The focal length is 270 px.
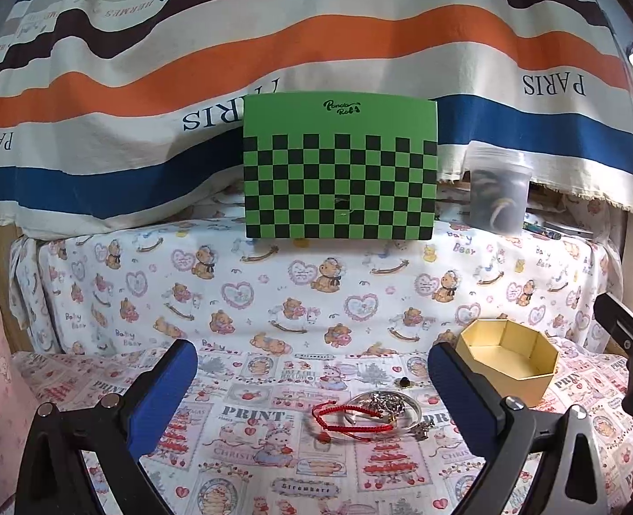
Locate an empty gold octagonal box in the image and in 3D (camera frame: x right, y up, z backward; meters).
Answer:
[507, 364], at (0.225, -0.124, -0.246)

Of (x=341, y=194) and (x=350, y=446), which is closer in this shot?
(x=350, y=446)

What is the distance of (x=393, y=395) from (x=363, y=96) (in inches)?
10.58

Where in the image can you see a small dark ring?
(403, 382)

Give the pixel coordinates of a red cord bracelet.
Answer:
[348,420]

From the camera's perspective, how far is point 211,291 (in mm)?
280

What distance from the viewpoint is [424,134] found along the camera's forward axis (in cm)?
21.0

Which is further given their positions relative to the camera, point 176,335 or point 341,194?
point 176,335

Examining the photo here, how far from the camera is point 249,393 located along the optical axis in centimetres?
22.9

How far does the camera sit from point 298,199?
9.12 inches

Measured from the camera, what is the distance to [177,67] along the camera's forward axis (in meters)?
0.229

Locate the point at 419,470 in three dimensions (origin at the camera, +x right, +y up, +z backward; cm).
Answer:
(7.6, -15.3, -14.3)

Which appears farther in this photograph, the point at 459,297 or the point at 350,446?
the point at 459,297

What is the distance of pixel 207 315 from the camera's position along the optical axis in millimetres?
288

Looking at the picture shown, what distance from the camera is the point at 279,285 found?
276 mm

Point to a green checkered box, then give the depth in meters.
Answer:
[341, 168], 0.222 meters

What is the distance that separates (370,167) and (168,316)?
0.909ft

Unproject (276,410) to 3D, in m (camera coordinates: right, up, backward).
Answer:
(-0.033, -0.131, -0.207)

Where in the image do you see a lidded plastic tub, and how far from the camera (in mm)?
(499, 193), 266 mm

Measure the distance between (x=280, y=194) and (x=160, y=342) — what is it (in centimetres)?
24.5

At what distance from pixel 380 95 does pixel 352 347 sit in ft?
0.852

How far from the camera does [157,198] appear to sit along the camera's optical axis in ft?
0.952
